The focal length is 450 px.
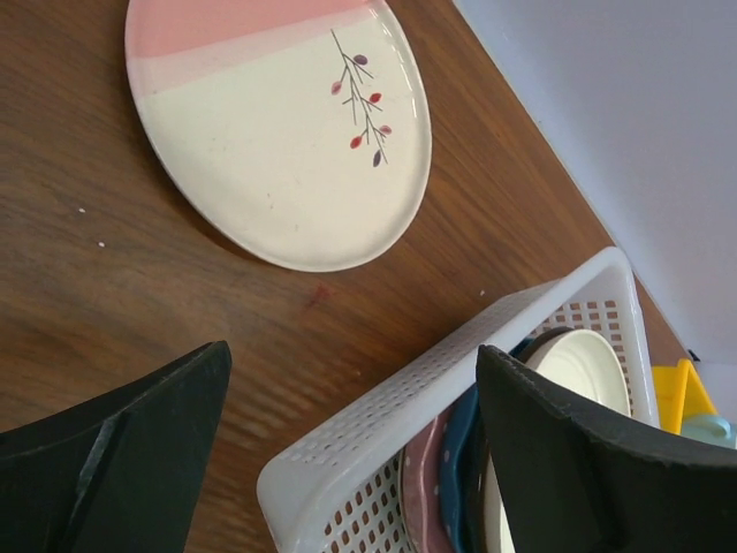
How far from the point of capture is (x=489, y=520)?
245 mm

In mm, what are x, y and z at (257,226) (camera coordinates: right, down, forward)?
(-66, -30, 250)

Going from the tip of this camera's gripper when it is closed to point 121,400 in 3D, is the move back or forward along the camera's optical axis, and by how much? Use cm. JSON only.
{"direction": "back", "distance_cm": 5.5}

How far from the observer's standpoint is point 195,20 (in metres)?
0.229

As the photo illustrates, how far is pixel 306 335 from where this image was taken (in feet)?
0.917

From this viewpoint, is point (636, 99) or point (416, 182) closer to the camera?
point (416, 182)

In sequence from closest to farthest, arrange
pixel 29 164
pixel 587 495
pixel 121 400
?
pixel 587 495 < pixel 121 400 < pixel 29 164

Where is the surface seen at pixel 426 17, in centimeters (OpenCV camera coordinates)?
(4.1, -21.5, 36.4)

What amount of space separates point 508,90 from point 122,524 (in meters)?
0.466

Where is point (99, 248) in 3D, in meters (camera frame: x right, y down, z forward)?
(-0.128, -0.015, 0.206)

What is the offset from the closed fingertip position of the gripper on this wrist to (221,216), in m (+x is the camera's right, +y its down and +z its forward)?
(-0.073, -0.058, 0.087)

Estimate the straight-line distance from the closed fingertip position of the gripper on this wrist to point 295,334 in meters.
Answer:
0.132

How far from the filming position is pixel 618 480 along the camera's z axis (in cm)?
6.3

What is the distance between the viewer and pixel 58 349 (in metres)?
0.194

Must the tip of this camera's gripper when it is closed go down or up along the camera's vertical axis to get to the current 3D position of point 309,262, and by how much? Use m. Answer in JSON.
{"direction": "up", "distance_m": 0.035}

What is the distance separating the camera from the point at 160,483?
99 millimetres

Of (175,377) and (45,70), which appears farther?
(45,70)

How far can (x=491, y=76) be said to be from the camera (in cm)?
42.4

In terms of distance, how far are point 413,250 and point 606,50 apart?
276 mm

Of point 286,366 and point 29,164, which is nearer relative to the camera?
point 29,164

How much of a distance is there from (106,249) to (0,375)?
65mm

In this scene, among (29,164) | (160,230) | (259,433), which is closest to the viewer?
(29,164)

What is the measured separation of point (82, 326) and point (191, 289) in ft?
0.169

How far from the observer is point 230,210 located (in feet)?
0.786

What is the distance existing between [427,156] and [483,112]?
0.115 m

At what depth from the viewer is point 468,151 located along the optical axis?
0.397 metres

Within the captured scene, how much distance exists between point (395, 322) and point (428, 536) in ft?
0.460
